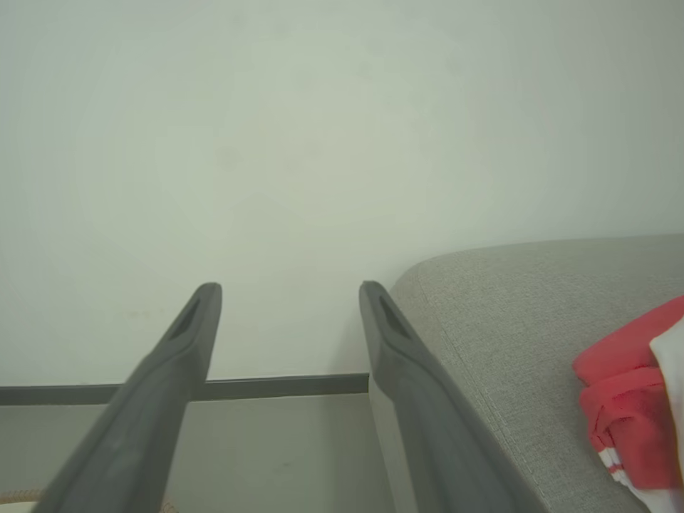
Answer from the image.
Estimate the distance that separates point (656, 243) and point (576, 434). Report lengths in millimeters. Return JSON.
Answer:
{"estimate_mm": 329}
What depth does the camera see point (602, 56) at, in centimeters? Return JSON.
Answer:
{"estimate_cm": 40.9}
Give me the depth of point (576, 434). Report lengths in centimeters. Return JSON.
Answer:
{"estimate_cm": 21.3}
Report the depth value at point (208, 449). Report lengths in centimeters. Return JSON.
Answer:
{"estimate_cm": 54.6}
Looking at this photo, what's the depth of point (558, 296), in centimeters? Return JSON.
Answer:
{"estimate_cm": 32.1}
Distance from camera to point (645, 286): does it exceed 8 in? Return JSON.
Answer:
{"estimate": true}
